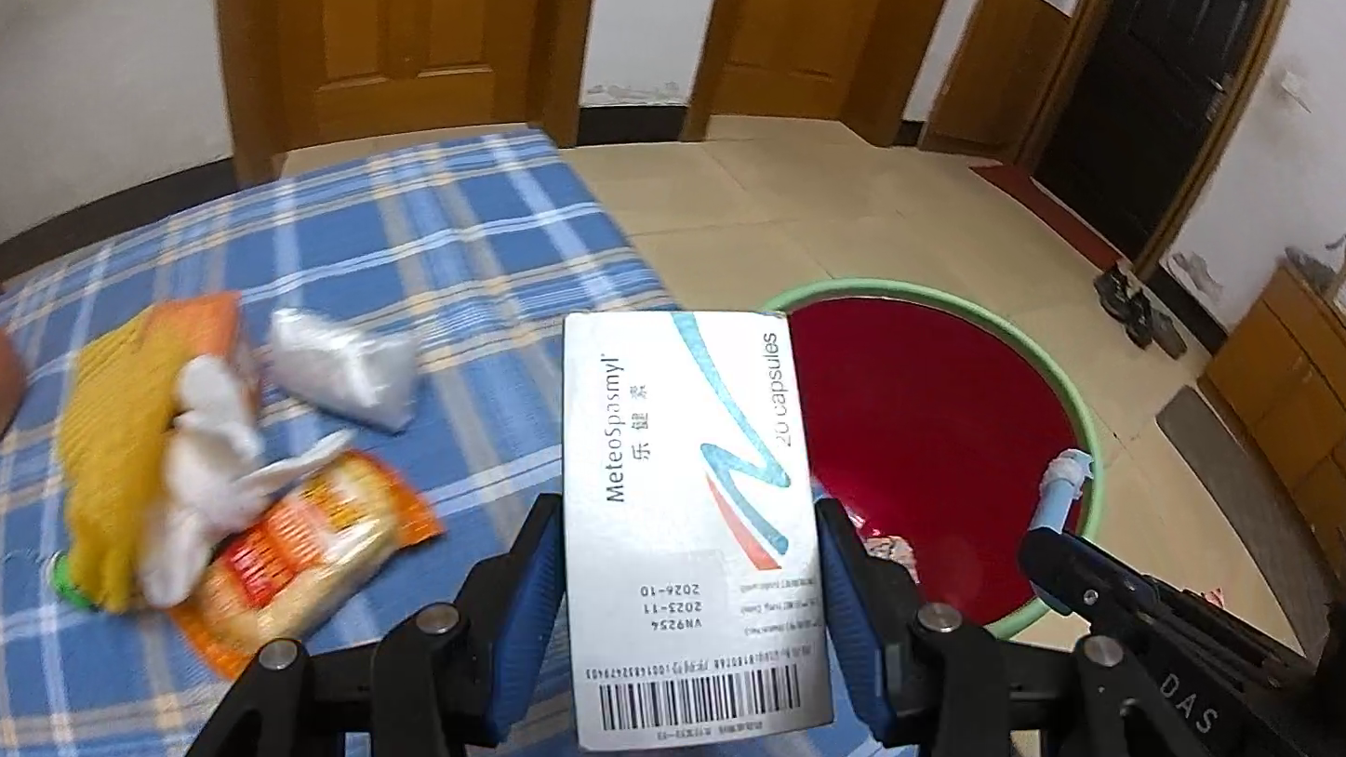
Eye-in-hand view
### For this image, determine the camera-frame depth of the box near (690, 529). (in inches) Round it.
About 4 in

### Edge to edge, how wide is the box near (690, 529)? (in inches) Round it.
About 2 in

